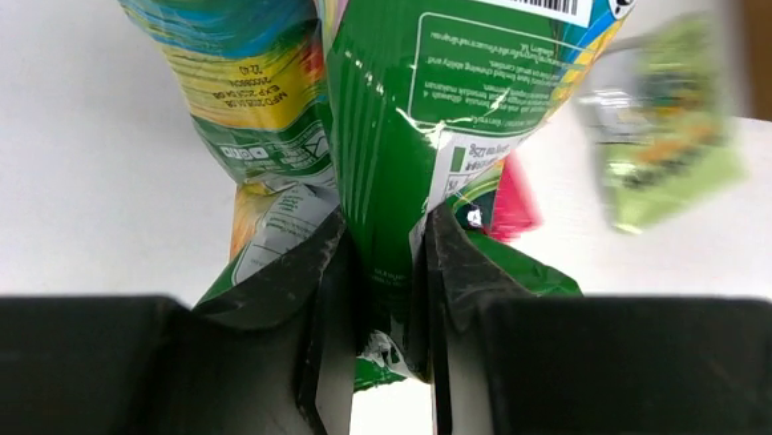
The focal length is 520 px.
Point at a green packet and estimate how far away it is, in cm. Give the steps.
Position in the image: (651, 101)
Endpoints: (596, 142), (723, 106)
Span in pixels = √((723 − 596)² + (142 − 106)²) = 132 px
Real span ≈ 7.7 cm
Depth = focal length × real span ÷ span in pixels = 520 × 7.7 ÷ 132 = 30.3 cm
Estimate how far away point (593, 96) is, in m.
0.280
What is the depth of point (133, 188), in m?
0.247
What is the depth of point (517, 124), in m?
0.107
